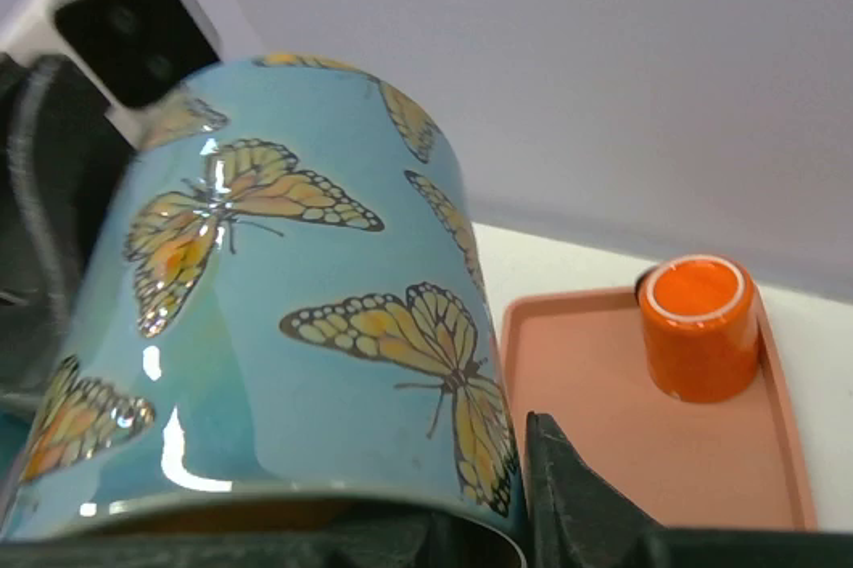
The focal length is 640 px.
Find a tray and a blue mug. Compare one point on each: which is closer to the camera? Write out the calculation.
Tray: at (720, 464), depth: about 46.3 cm
Blue mug: at (280, 359), depth: about 9.0 cm
Depths: 9.0 < 46.3
Closer: blue mug
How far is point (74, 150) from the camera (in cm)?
18.1
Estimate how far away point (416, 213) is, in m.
0.124
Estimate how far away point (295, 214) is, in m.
0.108
